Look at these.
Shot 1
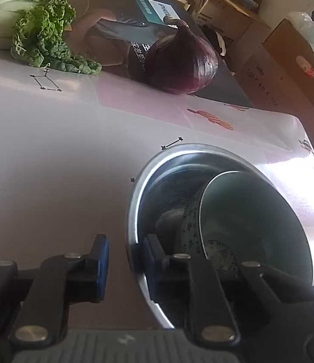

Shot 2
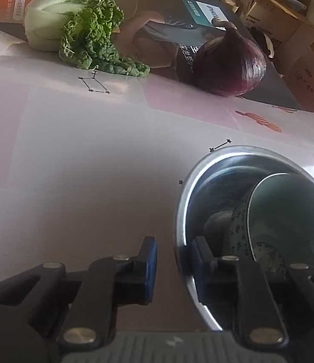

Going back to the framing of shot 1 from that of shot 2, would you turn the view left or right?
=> Right
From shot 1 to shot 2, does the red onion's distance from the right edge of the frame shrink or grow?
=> Shrink
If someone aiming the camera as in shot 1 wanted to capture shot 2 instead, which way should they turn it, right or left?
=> Left
